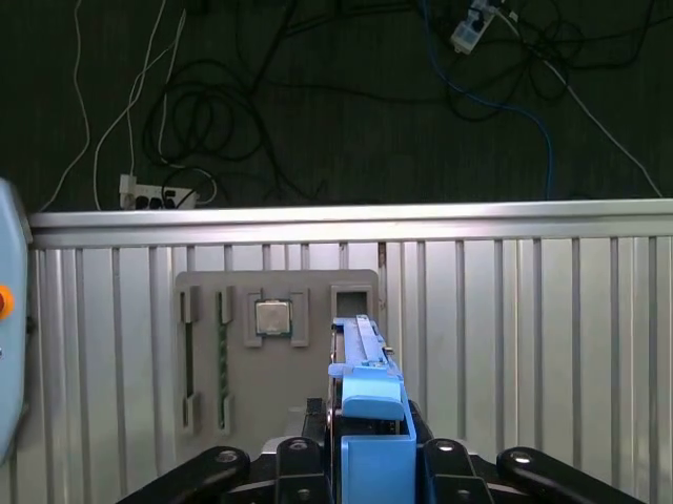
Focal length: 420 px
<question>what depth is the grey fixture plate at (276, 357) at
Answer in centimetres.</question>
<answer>42.4 centimetres</answer>
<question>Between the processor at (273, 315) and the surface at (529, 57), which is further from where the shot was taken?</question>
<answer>the surface at (529, 57)</answer>
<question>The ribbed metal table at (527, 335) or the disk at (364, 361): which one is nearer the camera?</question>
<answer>the disk</answer>
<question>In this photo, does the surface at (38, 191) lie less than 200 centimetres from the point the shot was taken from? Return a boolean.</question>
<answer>true</answer>
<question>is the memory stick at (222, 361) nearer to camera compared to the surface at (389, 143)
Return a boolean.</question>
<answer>true</answer>
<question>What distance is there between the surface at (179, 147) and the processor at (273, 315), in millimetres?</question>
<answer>1033 millimetres</answer>
